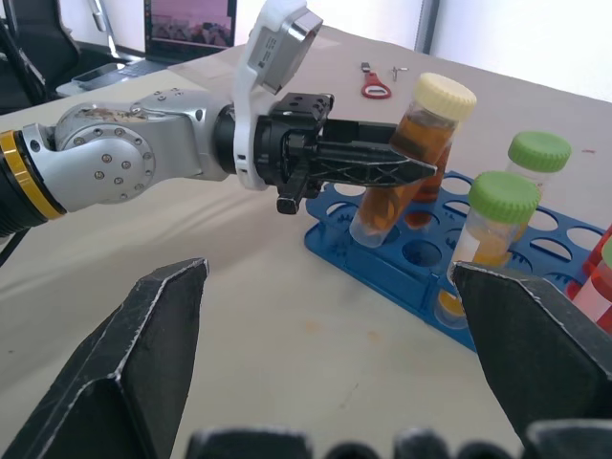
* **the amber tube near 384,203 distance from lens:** 25.2 centimeters
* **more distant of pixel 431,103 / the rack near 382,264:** the rack near 382,264
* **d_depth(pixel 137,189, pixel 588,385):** 18.3 centimeters
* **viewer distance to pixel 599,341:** 6.1 centimeters
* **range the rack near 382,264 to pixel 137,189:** 18.0 centimeters
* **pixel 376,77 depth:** 60.7 centimeters
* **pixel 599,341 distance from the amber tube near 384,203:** 19.5 centimeters
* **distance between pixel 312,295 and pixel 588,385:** 24.1 centimeters
